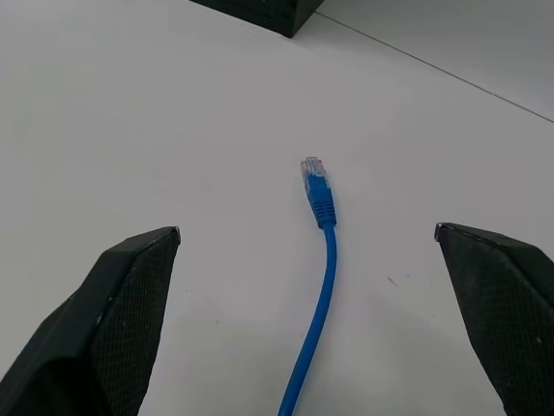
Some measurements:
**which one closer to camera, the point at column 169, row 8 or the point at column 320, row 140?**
The point at column 320, row 140.

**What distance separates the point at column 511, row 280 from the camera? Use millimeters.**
Around 72mm.

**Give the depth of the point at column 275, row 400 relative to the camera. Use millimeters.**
Around 136mm.

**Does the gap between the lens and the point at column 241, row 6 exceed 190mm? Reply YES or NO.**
YES.

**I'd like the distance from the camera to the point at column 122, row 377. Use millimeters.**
Around 65mm.

